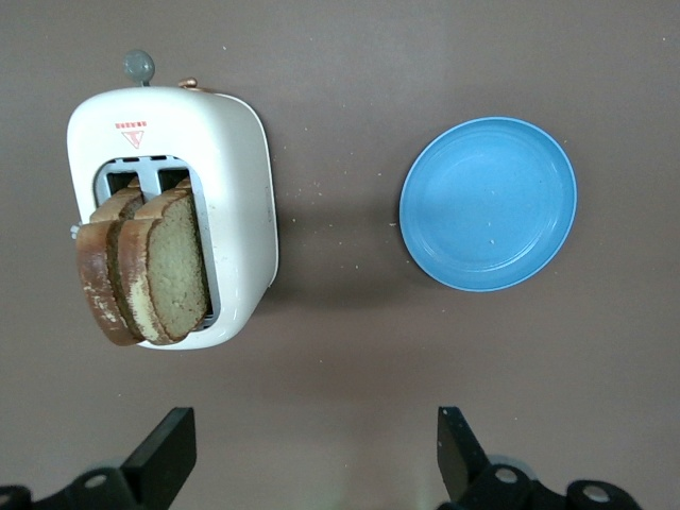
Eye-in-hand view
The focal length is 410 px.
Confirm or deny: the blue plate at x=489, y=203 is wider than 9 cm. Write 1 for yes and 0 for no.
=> 1
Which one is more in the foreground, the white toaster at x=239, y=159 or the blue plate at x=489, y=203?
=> white toaster
